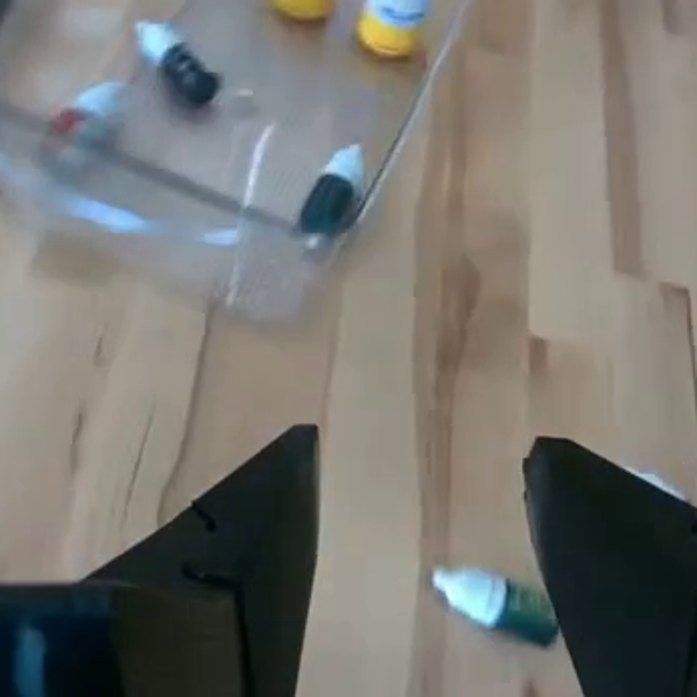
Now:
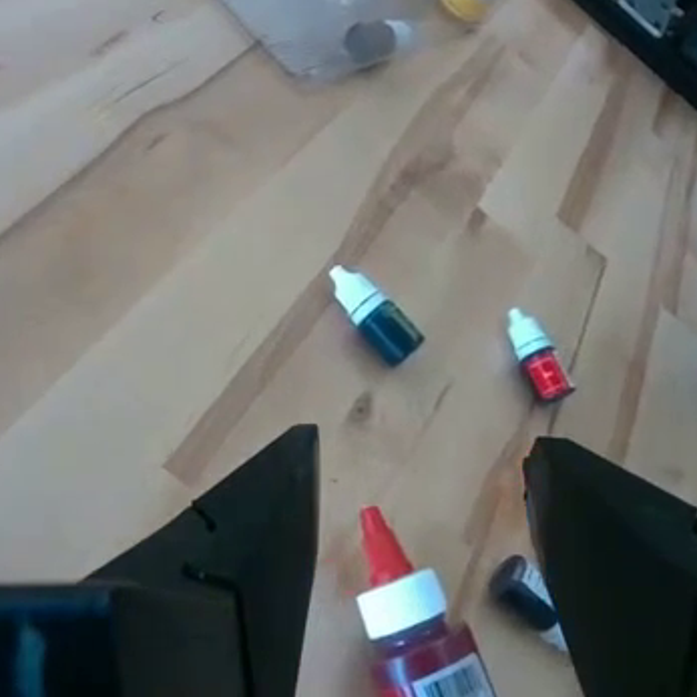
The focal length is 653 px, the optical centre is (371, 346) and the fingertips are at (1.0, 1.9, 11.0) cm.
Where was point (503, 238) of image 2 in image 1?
[571, 355]
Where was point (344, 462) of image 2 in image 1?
out of view
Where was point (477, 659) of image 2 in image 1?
out of view
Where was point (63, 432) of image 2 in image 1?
out of view
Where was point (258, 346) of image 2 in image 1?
out of view
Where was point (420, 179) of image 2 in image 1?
[459, 352]
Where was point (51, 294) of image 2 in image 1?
out of view
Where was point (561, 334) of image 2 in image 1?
[677, 436]
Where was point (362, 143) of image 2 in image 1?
[380, 345]
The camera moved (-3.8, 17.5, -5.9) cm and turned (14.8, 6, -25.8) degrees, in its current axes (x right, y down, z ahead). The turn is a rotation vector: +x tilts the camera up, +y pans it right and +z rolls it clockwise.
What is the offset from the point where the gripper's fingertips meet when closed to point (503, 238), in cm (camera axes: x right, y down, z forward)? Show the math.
In image 1: (571, 355)
Lens distortion: small
With the camera's turn undone = (571, 355) rotated by (-14.8, -6, 25.8) degrees = (446, 595)
Disparity in y = 595 - 238 = 357 px
Pixels from centre = 595 - 346 = 249 px
Depth = (focal length * move down - pixels from centre * move ahead) / disparity = (653 * 17.5 - 249 * (-5.9)) / 357 = (11427.5 - (-1469.1)) / 357 = 12896.6 / 357 = 36.1 cm
Right of the camera = (x - centre x) * depth / focal length = (503 - 371) * 36.1 / 653 = 7.3 cm
Down from the camera = (y - centre y) * depth / focal length = (238 - 346) * 36.1 / 653 = -6.0 cm
Offset = (right, down, depth) - fingertips = (7.3, -6.0, 36.1) - (1.0, 1.9, 11.0) = (6.3, -7.9, 25.1) cm
If I closed now, would that point be between the fingertips? no
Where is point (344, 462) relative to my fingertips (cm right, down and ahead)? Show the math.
In image 1: out of view, so can't triangulate
Depth: about 23.9 cm
Right of the camera = (x - centre x) * depth / focal length = (344 - 371) * 23.9 / 653 = -1.0 cm
Down from the camera = (y - centre y) * depth / focal length = (462 - 346) * 23.9 / 653 = 4.2 cm
Offset = (right, down, depth) - fingertips = (-1.0, 4.2, 23.9) - (1.0, 1.9, 11.0) = (-2.0, 2.3, 12.9) cm
If I closed now, would that point be between the fingertips? no
